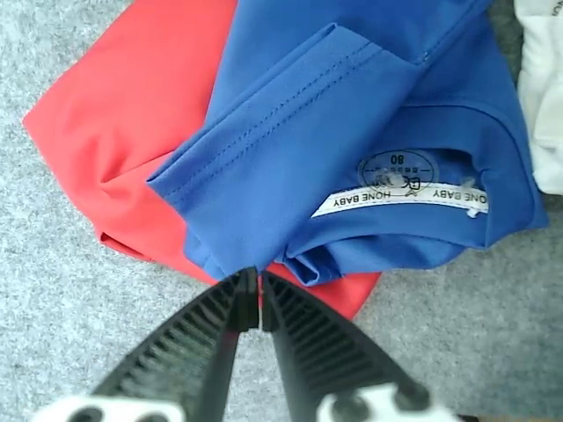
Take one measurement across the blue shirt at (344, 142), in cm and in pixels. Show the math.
True size: about 14.9 cm
Edge pixels: (186, 142), (526, 142)
Size in pixels = 526 - 186 = 340 px
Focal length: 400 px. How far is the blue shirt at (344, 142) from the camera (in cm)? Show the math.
Distance from the camera = focal length * true size / size in pixels = 400 * 14.9 / 340 = 17.5 cm
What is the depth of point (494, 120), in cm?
17.5
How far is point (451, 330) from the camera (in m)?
0.207
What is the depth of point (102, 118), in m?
0.199
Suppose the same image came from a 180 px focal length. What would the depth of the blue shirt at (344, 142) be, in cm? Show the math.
Distance from the camera = focal length * true size / size in pixels = 180 * 14.9 / 340 = 7.9 cm
